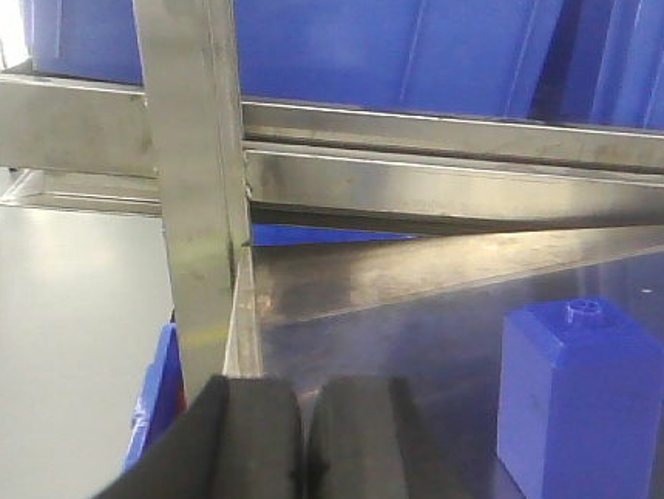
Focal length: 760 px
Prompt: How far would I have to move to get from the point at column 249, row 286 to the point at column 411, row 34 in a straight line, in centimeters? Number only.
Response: 29.2

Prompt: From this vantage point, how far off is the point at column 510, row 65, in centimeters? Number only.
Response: 68.9

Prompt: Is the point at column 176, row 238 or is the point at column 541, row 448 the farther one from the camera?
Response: point at column 176, row 238

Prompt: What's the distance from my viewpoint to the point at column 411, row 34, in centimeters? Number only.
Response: 65.9

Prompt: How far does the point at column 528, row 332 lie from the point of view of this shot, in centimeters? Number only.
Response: 29.7

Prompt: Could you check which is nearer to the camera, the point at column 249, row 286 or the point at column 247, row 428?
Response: point at column 247, row 428

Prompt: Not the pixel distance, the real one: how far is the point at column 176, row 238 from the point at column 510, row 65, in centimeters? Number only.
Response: 33.6

